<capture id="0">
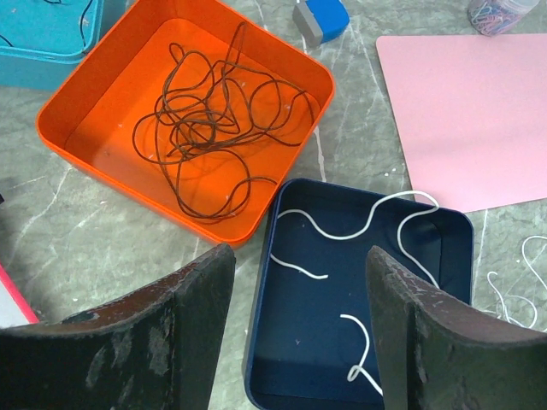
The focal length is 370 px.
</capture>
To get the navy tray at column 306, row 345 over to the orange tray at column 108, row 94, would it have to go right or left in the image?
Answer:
Left
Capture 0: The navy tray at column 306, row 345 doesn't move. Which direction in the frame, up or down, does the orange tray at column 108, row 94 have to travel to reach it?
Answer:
Down
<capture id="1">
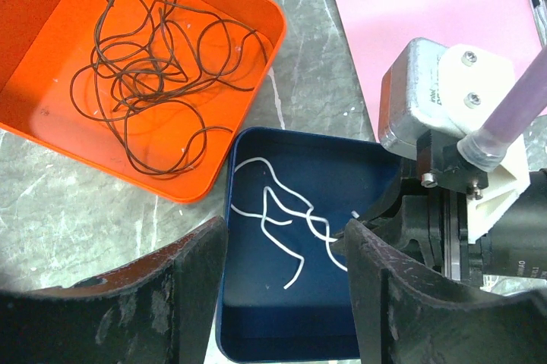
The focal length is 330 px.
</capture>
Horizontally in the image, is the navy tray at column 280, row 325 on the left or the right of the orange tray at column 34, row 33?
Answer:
Right
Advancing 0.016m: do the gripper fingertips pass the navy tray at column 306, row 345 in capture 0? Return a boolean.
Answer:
False
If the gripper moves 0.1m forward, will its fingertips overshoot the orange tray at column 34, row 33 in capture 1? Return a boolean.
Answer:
False
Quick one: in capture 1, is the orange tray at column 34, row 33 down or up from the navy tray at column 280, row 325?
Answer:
Up
